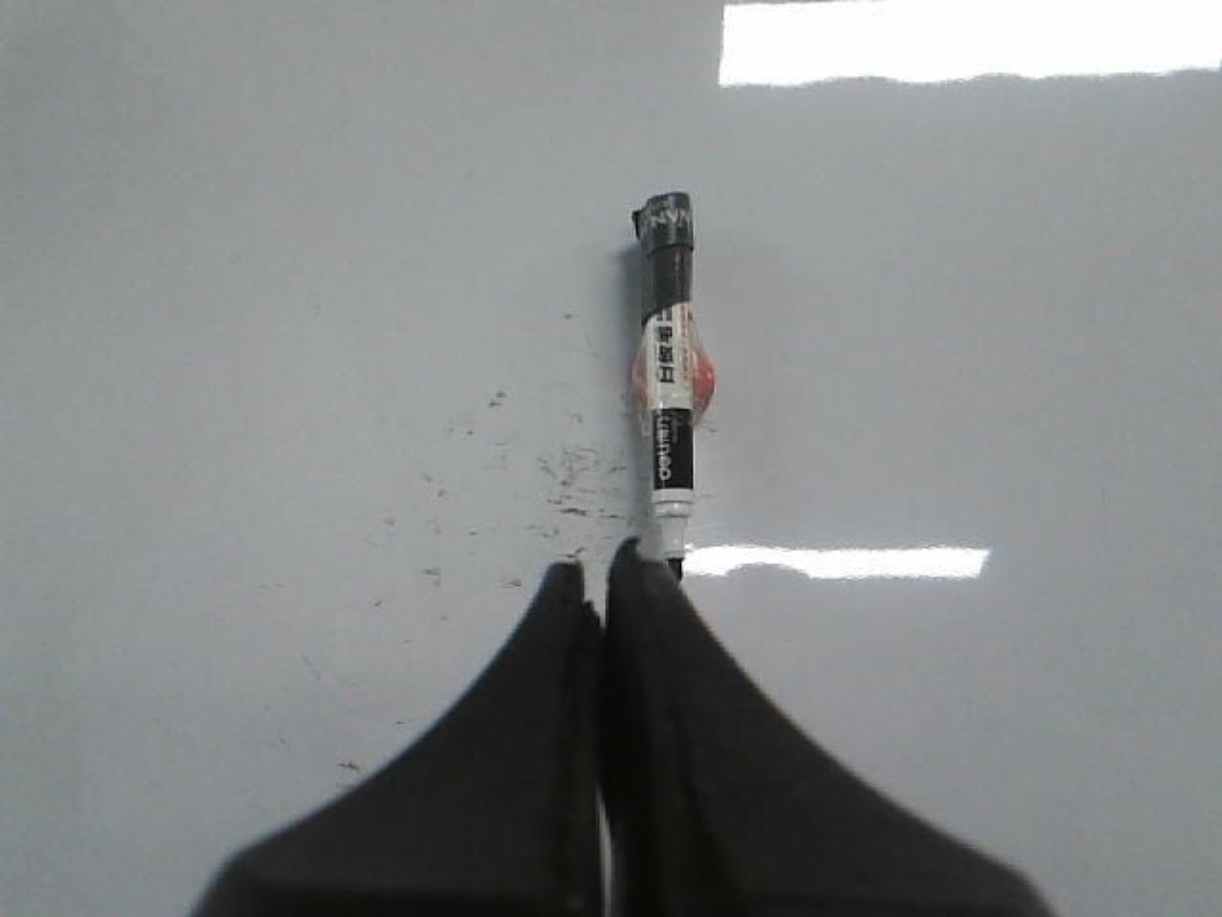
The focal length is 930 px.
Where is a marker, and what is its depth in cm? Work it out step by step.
Location: (673, 373)
Edges: (649, 199), (690, 507)
Apparent size = √((690 − 649)² + (507 − 199)²) = 311 px
True size ≈ 11.2 cm
Distance = focal length × true size ÷ apparent size = 930 × 11.2 ÷ 311 = 33.5 cm
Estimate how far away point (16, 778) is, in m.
0.319
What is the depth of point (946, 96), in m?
0.372
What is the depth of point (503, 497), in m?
0.340
